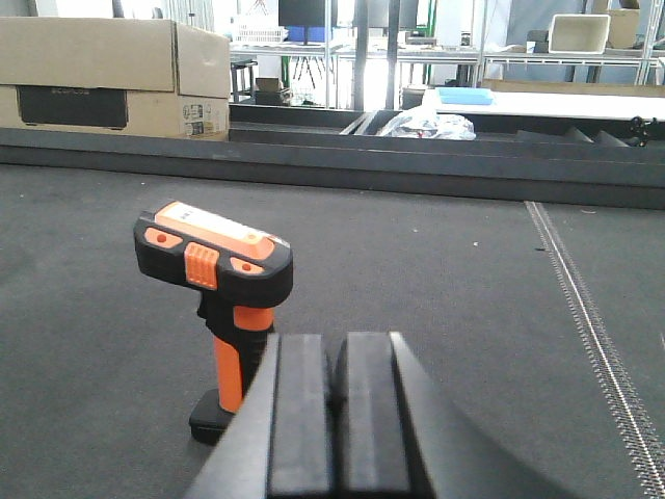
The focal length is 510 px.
1. How far do you reckon the spot at (x=360, y=480) is from the spot at (x=118, y=23)? [inches]
42.8 inches.
2. What distance separates the spot at (x=360, y=480) from the camera? [inches]
3.1 inches.
3. the depth at the spot at (x=85, y=329)? [inches]
21.8 inches.
4. is the spot at (x=440, y=122) closer than 80 inches to the camera
Answer yes or no.
Yes.
5. Next, the distance between the spot at (x=547, y=245) and the spot at (x=529, y=103). [inches]
64.6 inches.
6. The spot at (x=529, y=103) is less than 100 inches from camera, true? Answer yes or no.
Yes.
7. How far are the spot at (x=649, y=351) and the spot at (x=440, y=122) from each other? [inches]
48.2 inches.
